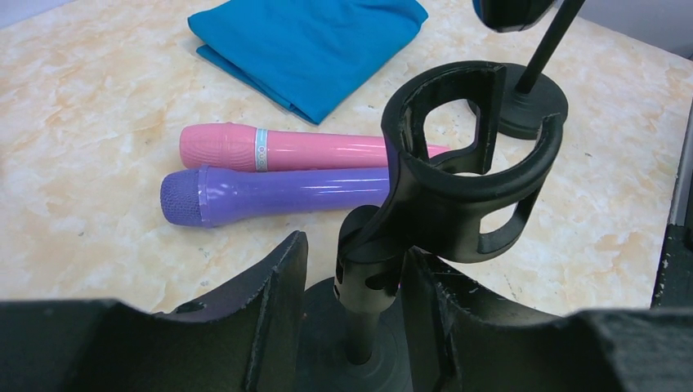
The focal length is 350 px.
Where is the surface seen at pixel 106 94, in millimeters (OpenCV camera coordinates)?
(-254, -105, 361)

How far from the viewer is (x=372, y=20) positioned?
0.44 metres

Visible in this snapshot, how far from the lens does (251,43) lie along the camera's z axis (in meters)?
0.39

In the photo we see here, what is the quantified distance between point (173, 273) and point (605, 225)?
37.4 cm

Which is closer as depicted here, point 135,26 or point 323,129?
point 323,129

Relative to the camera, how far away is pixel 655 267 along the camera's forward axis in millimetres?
302

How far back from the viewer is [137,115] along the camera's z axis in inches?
13.67

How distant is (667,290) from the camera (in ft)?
0.95

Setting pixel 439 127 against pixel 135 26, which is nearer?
pixel 439 127

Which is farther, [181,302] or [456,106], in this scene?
[456,106]

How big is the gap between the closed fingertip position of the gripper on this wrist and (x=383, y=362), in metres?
0.12

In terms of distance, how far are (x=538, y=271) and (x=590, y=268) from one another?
0.05 m

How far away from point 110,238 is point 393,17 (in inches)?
15.53

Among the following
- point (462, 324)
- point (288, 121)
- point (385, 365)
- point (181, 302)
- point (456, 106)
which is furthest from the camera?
point (456, 106)

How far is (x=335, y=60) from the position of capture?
1.292ft

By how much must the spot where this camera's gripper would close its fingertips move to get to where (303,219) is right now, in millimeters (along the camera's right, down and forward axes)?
(-41, 0, 150)

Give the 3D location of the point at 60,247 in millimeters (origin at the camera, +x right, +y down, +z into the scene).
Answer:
(-224, 39, 268)

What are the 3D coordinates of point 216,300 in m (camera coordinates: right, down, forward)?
(-0.031, 0.023, 0.079)

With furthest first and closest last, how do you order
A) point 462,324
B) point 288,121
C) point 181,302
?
point 288,121, point 181,302, point 462,324

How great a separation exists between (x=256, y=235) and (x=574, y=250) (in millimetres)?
272

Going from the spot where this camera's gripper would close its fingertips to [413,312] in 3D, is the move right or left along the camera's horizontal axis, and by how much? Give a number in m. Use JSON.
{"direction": "right", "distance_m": 0.019}

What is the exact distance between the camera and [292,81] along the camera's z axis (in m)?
0.37

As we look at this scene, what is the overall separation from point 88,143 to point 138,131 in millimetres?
43

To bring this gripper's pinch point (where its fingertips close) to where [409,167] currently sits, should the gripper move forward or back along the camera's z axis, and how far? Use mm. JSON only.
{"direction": "back", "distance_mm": 51}

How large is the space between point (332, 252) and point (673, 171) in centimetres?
37.1

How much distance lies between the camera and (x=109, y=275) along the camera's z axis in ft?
0.85

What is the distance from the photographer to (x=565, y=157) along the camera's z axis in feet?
1.20
